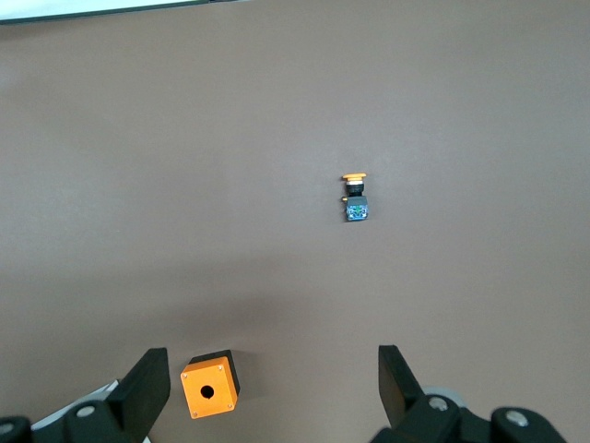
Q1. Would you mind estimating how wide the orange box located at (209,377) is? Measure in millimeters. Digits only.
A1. 84

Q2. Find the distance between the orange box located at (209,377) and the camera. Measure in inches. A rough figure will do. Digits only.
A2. 22

